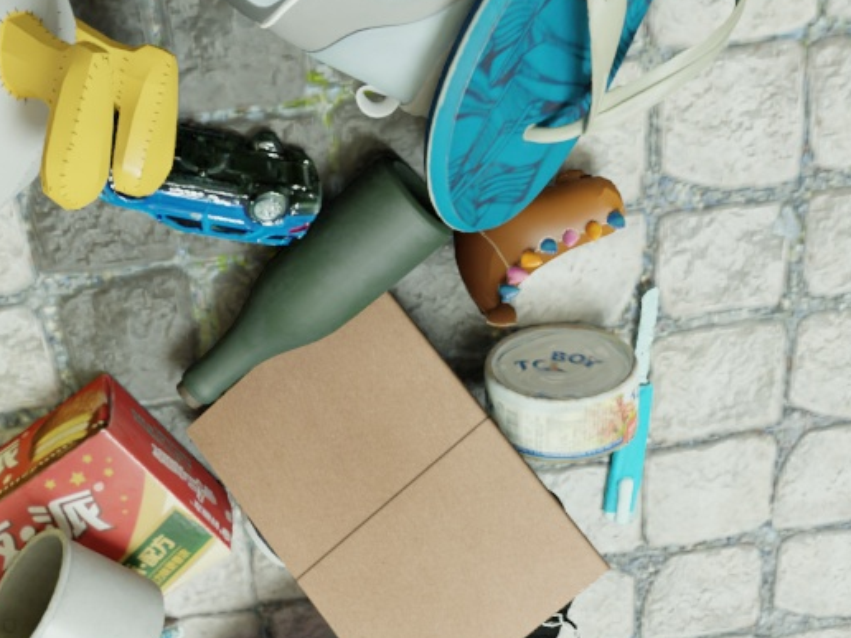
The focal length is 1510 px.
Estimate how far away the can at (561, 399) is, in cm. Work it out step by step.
Edges: (485, 387), (639, 387)
Real span ≈ 8.5 cm
Apparent span = 639 - 485 = 154 px
Depth = focal length * real span / apparent span = 1510 * 8.5 / 154 = 83.3 cm
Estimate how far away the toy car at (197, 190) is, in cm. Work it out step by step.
Edges: (106, 184), (314, 221)
Real span ≈ 10.6 cm
Apparent span = sqrt((314 - 106)^2 + (221 - 184)^2) = 211 px
Depth = focal length * real span / apparent span = 1510 * 10.6 / 211 = 75.9 cm
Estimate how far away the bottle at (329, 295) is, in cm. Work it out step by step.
Edges: (179, 393), (425, 186)
Real span ≈ 17.1 cm
Apparent span = sqrt((425 - 179)^2 + (393 - 186)^2) = 322 px
Depth = focal length * real span / apparent span = 1510 * 17.1 / 322 = 80.2 cm
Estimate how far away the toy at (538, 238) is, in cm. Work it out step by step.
Edges: (466, 289), (621, 197)
Real span ≈ 9.2 cm
Apparent span = sqrt((621 - 466)^2 + (289 - 197)^2) = 180 px
Depth = focal length * real span / apparent span = 1510 * 9.2 / 180 = 77.2 cm
